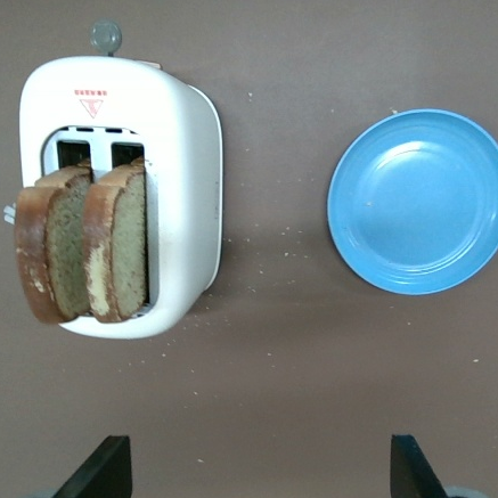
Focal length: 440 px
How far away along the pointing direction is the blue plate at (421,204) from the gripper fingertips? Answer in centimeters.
Approximately 33.7 cm
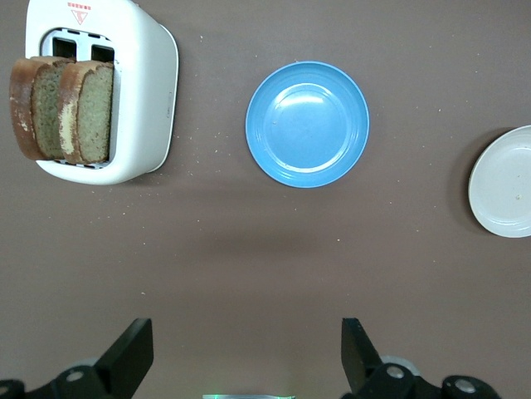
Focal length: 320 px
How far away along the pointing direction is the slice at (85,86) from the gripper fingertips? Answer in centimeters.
Approximately 16.1 cm
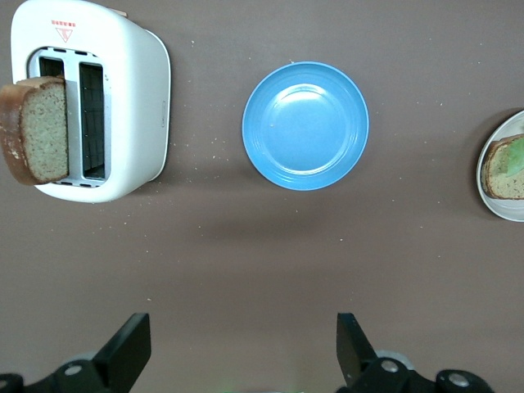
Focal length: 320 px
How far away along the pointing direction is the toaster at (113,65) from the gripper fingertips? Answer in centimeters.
Approximately 19.2 cm
